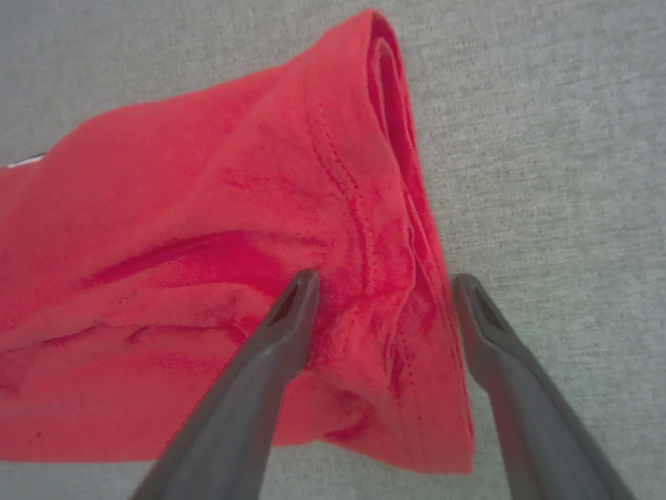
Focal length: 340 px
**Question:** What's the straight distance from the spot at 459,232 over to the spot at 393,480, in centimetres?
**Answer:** Roughly 9 centimetres in a straight line.

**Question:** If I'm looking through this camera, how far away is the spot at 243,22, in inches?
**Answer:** Close to 5 inches.

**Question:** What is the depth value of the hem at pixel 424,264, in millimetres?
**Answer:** Roughly 98 millimetres from the viewpoint.

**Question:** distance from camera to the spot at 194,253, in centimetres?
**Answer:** That's 12 centimetres.

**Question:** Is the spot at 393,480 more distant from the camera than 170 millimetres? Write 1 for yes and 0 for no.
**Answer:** 0

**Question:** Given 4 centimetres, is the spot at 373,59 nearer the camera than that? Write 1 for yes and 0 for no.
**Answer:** 0

